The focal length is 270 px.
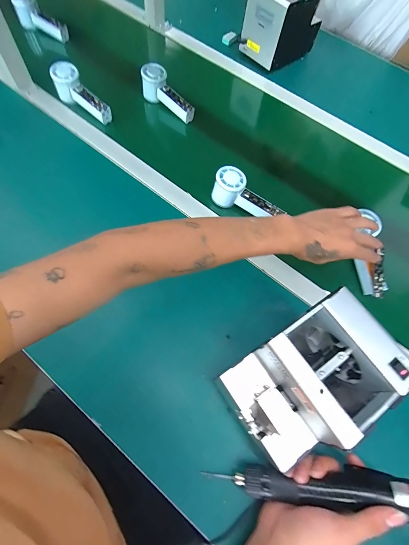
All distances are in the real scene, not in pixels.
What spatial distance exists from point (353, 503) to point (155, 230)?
368mm

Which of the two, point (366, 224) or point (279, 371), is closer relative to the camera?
point (279, 371)

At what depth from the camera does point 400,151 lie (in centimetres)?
66.7

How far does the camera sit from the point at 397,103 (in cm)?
75.1

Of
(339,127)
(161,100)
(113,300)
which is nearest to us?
(113,300)

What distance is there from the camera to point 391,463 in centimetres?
41.8

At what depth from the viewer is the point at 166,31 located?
2.560ft

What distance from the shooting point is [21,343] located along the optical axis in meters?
0.223

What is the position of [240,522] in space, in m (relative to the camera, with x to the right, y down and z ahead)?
(0.045, 0.311, 0.342)

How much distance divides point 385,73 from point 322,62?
0.662ft

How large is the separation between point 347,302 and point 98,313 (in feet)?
1.173

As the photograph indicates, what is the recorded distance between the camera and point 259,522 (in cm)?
32.8

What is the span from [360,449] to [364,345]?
25.7 centimetres

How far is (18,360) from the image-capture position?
858mm

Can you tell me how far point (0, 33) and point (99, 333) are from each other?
23.80 inches

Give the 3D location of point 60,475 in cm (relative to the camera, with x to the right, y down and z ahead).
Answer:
(-16.9, 23.9, 32.1)

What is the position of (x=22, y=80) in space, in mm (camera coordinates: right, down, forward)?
(-408, -431, 613)

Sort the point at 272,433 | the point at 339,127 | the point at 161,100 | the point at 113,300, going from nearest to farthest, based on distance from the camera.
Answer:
the point at 272,433
the point at 113,300
the point at 161,100
the point at 339,127

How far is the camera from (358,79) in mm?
811

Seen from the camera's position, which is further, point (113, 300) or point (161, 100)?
point (161, 100)

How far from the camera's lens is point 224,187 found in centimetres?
50.3

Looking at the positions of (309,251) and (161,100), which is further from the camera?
(161,100)

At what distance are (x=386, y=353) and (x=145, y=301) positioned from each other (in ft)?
1.158
